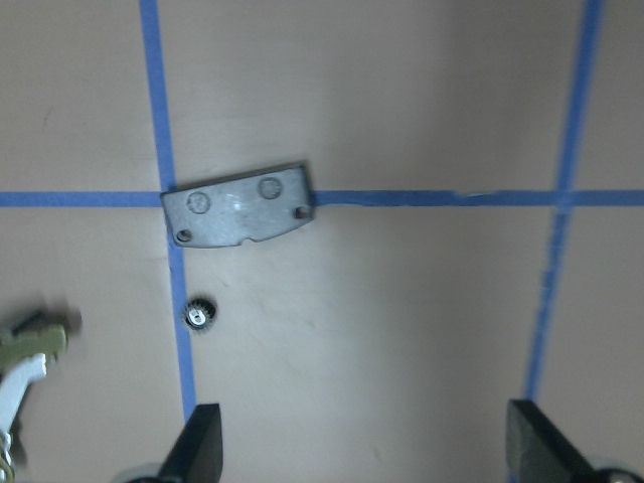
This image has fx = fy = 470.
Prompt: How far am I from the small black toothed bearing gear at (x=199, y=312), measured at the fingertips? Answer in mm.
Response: 175 mm

